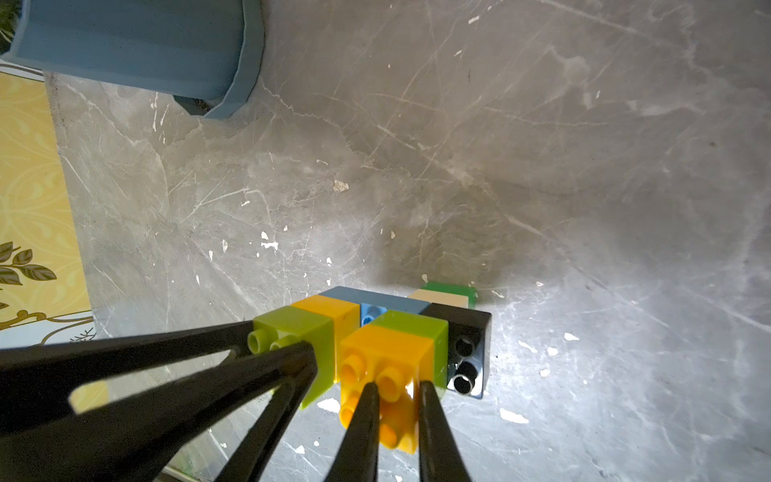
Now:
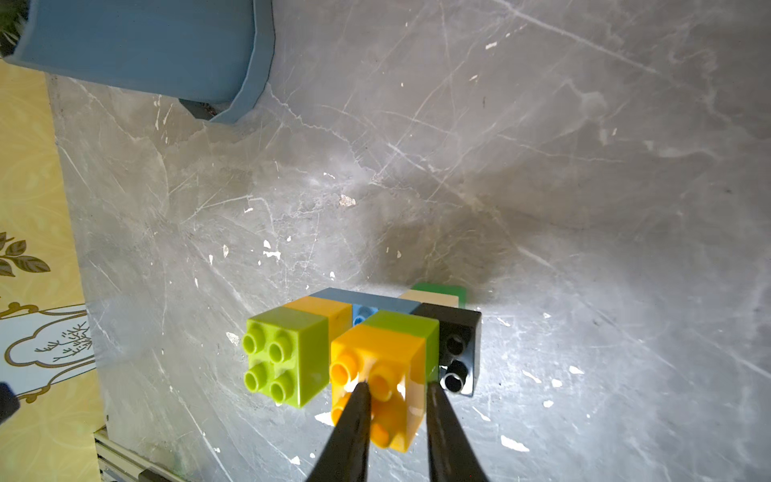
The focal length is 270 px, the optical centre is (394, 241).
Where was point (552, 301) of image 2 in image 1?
[544, 268]
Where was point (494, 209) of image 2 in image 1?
[483, 182]
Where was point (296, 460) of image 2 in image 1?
[301, 450]
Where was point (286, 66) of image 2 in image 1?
[276, 57]
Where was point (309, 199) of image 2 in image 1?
[304, 187]
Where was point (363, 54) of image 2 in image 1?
[350, 39]
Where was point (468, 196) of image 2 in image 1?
[458, 171]
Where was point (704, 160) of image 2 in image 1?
[687, 115]
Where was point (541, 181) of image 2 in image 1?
[528, 150]
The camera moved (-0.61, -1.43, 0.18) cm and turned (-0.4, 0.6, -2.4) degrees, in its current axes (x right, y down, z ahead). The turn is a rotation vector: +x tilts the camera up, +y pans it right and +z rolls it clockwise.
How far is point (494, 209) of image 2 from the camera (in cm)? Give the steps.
Same point in image 1: (483, 182)
Lens distortion: small
With the camera's turn undone = (483, 182) rotated by (0.4, -0.6, 2.4) degrees = (482, 184)
Parallax in y = 184 - 209 = -25 px
Pixels from centre = 184 - 241 = -57 px
Depth = (focal length × move down - pixels from centre × move ahead) / parallax = (270 × (-1.43) - (-57) × 0.18) / (-25) = (-386.1 - (-10.26)) / (-25) = -375.84 / (-25) = 15.0 cm
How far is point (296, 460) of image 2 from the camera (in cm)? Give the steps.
Same point in image 1: (301, 450)
Lens distortion: small, but non-square pixels can throw off triangulation
Estimated depth ≈ 25.4 cm
